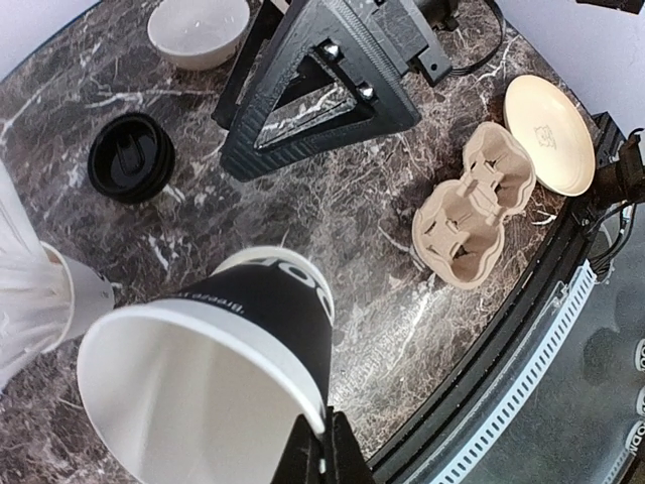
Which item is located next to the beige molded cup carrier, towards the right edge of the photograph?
A cream-coloured oval-looking plate with a small design in its centre is next to the carrier.
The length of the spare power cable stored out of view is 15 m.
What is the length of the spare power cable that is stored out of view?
15 m
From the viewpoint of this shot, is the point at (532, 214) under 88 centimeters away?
yes
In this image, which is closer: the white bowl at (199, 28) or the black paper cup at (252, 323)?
the black paper cup
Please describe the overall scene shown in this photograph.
A dark marble-patterned surface holds several items of tableware, including a white bowl, a black lid, a beige molded cup carrier and a cream plate. In the foreground, a black gripper is at the rim of a black and white paper cup, and another black mechanical gripper extends over the surface from the top. White cup-like items are partly visible at the left edge.
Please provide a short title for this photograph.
Robot gripper holding a paper cup
